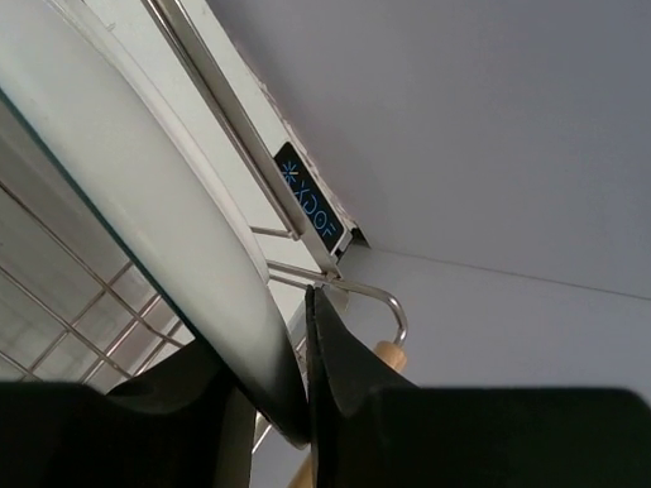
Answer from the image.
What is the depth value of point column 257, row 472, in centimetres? It's roughly 39.2 centimetres from the lens.
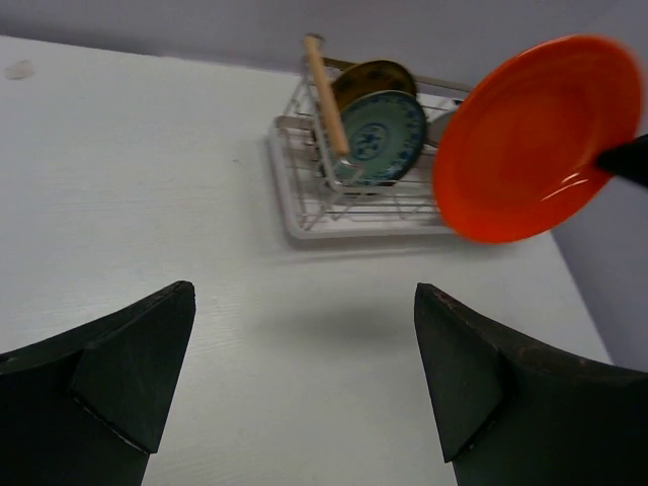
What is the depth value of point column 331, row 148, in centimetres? It's roughly 40.7 centimetres from the lens.
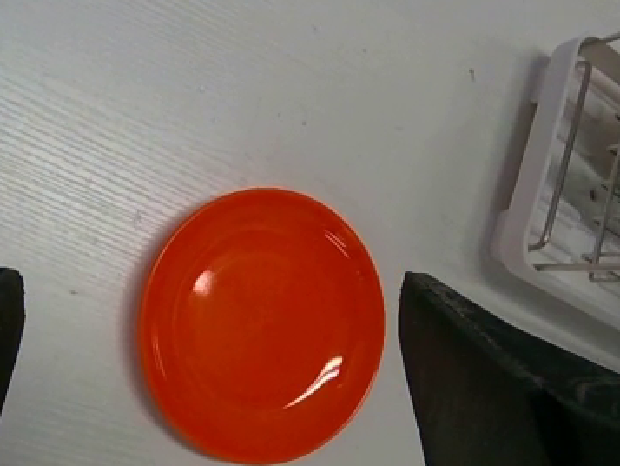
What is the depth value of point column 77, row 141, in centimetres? It's roughly 34.6 centimetres from the lens.
